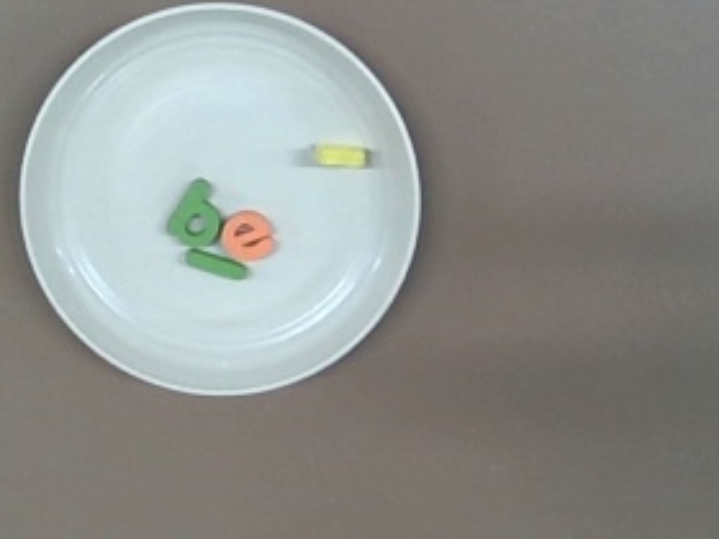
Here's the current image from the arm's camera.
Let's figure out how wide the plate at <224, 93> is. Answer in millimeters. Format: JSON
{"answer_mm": 197}
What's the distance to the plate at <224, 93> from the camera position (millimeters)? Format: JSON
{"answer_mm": 497}
